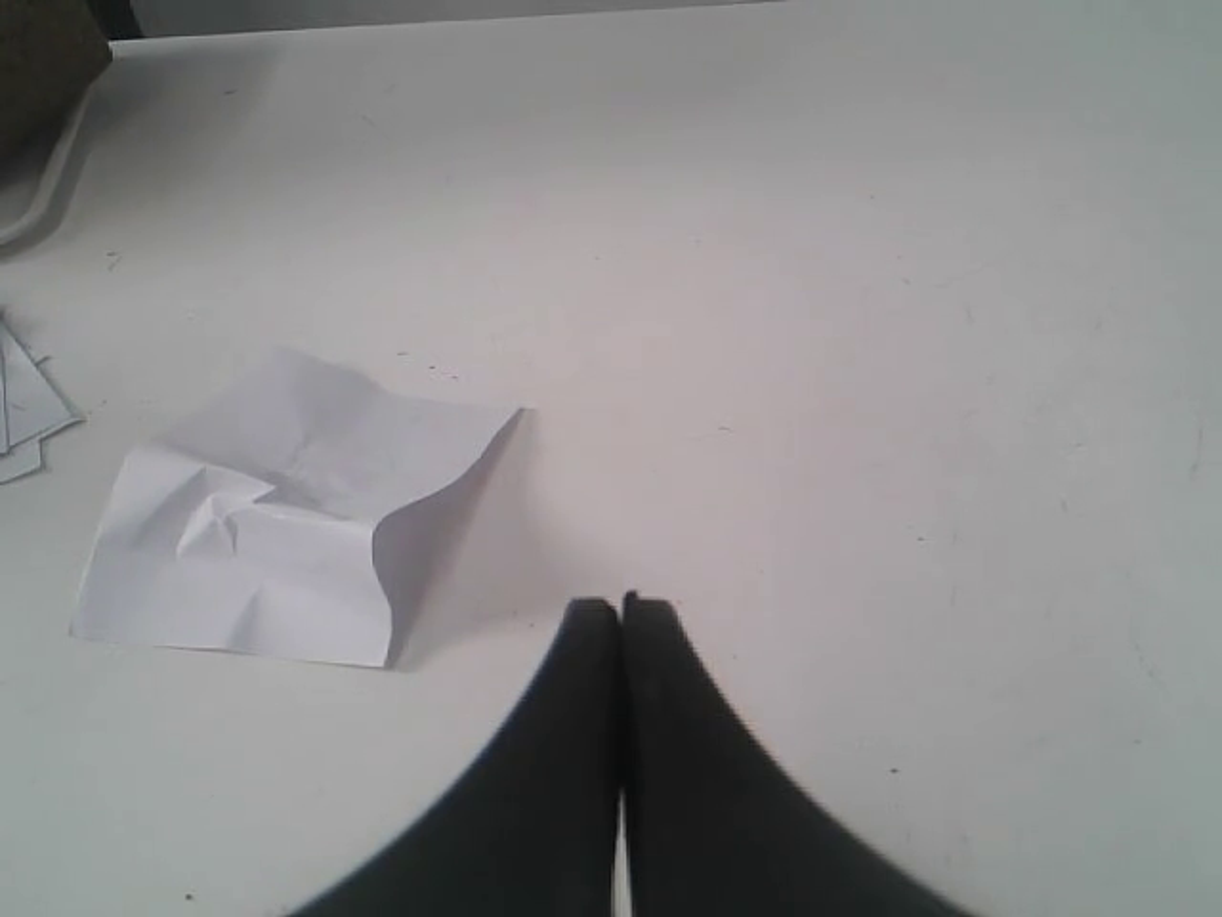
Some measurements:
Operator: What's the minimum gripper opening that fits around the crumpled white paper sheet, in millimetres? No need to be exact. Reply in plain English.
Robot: It's about 108mm across.
